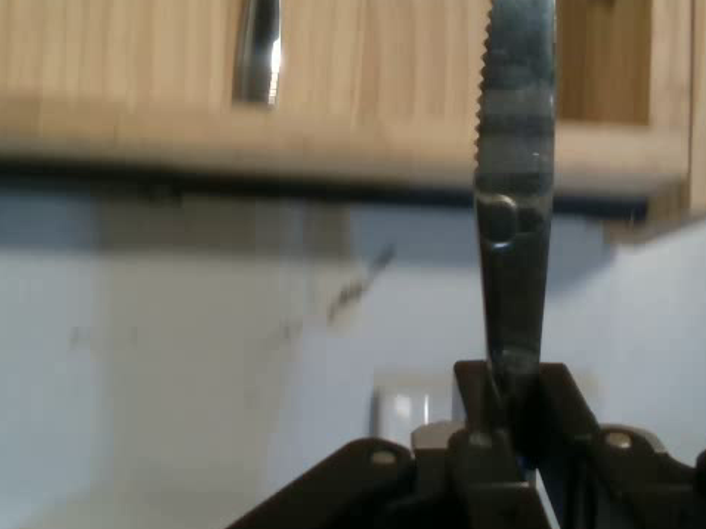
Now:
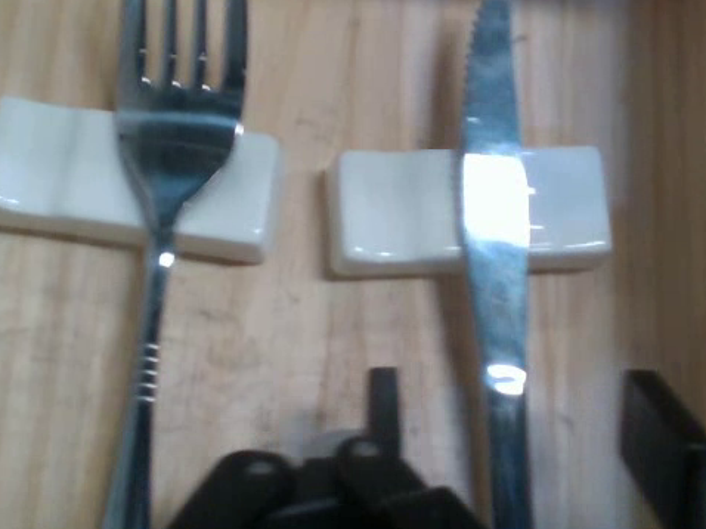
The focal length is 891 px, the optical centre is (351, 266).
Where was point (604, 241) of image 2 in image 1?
out of view
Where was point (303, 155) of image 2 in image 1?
out of view
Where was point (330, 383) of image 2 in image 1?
out of view
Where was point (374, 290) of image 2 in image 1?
out of view
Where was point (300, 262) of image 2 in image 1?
out of view
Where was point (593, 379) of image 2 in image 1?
out of view
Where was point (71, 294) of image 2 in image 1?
out of view
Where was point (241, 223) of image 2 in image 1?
out of view
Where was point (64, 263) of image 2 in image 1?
out of view
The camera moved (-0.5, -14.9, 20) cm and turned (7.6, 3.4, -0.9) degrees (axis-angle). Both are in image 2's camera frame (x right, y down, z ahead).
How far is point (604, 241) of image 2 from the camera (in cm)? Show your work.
Match in image 1: out of view, so can't triangulate
Estimated depth ≈ 23.5 cm
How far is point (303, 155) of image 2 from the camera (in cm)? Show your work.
Match in image 1: out of view, so can't triangulate
Estimated depth ≈ 24.7 cm
